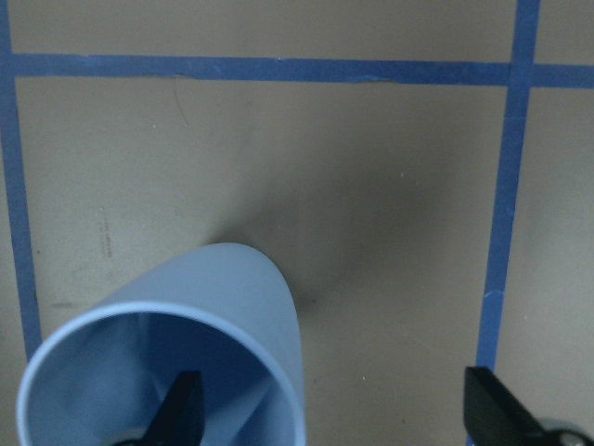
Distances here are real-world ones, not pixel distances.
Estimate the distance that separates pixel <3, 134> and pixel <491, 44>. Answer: about 229mm
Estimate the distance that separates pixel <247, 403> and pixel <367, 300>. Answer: about 75mm
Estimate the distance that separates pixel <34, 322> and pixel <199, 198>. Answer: about 113mm
